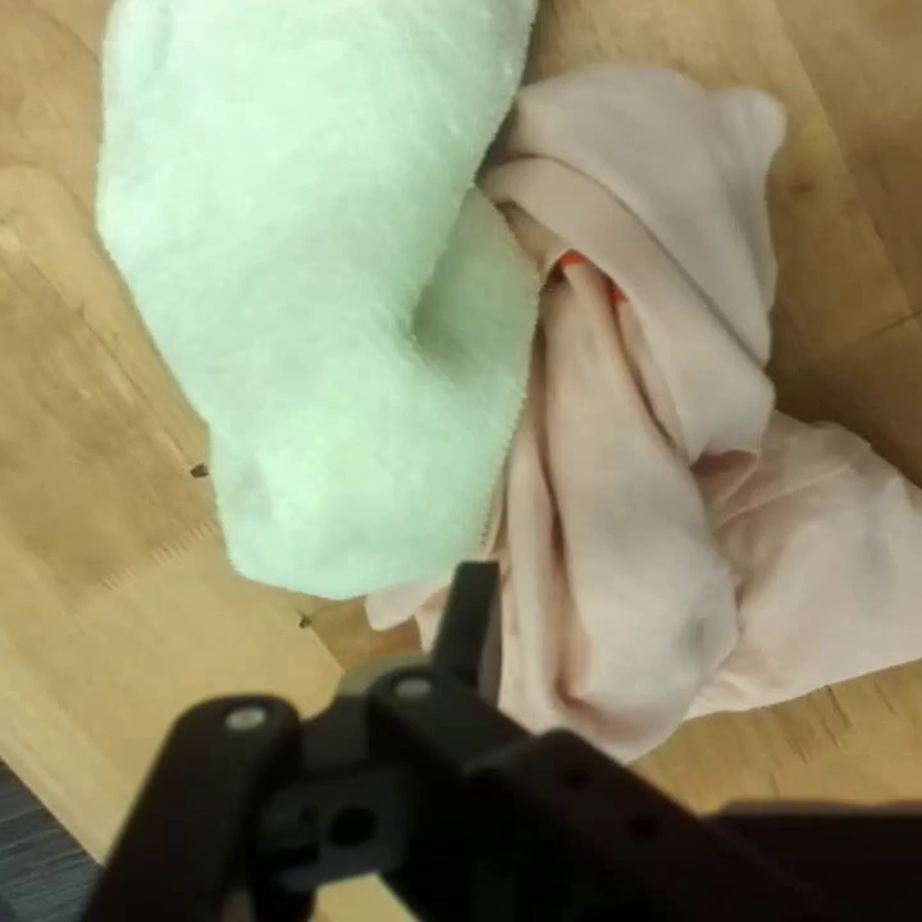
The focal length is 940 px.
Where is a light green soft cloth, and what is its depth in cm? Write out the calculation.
Location: (325, 270)
Endpoints: (135, 299), (535, 299)
Apparent span = 535 − 135 = 400 px
Actual span ≈ 9.0 cm
Depth = focal length × actual span ÷ apparent span = 940 × 9.0 ÷ 400 = 21.1 cm
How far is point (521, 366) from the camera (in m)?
0.23
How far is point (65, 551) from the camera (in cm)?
33.7
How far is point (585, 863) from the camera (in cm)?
8.0
